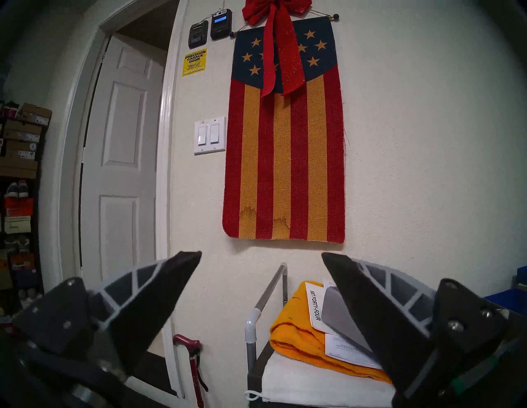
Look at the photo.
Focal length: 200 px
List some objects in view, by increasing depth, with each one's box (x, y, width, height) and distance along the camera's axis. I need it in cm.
- orange folded cloth: [270, 282, 121, 101], 23.1 cm
- red ribbon bow: [242, 0, 70, 96], 54.8 cm
- american flag banner: [223, 17, 122, 226], 56.4 cm
- red walking cane: [173, 334, 35, 74], 59.5 cm
- white light switch: [194, 117, 32, 38], 63.8 cm
- yellow sticker: [182, 49, 25, 27], 68.5 cm
- white door: [80, 35, 86, 254], 119.1 cm

